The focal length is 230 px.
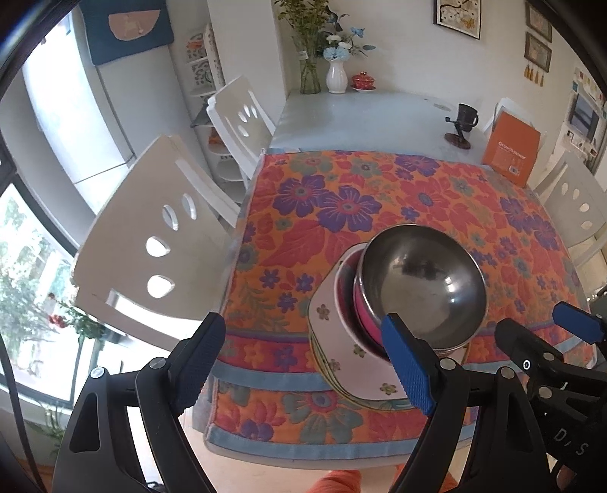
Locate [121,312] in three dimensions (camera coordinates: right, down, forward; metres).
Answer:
(-0.213, 0.071, 0.210)

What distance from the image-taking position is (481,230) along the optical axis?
0.996 feet

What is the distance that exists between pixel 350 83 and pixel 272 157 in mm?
660

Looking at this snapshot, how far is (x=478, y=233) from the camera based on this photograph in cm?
30.1

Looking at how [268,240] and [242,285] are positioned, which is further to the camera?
[268,240]

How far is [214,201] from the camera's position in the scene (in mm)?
448

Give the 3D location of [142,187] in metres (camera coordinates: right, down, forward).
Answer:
(-0.225, -0.093, 0.266)

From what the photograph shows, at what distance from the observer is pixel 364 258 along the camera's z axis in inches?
6.27

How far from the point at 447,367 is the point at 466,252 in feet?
0.456

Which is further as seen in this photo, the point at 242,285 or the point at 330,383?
the point at 242,285

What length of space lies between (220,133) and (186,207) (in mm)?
214

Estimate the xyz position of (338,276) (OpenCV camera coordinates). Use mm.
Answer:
(29, 18, 176)

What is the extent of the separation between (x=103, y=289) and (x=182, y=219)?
0.191m

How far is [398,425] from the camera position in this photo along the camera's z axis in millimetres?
175

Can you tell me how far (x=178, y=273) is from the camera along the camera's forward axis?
1.064 ft

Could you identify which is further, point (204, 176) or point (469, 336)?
point (204, 176)

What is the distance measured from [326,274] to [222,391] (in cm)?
18.7

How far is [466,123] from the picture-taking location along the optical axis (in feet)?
1.724

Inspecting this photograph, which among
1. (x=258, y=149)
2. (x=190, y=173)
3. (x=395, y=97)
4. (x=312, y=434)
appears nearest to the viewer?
(x=312, y=434)

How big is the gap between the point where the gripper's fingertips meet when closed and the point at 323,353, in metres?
0.085

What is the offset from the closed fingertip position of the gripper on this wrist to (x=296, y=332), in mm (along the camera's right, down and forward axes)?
(-4, 53, 117)

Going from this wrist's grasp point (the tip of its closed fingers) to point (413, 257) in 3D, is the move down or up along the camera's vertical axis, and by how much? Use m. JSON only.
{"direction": "up", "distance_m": 0.031}

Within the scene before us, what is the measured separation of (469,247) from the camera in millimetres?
288

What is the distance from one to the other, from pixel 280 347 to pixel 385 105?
81.8cm

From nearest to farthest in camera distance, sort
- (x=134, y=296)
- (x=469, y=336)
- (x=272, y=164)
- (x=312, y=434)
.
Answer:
(x=469, y=336) → (x=312, y=434) → (x=134, y=296) → (x=272, y=164)

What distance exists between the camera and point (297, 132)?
21.50 inches

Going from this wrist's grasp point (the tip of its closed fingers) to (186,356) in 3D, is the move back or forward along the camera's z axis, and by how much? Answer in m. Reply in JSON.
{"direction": "back", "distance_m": 0.056}
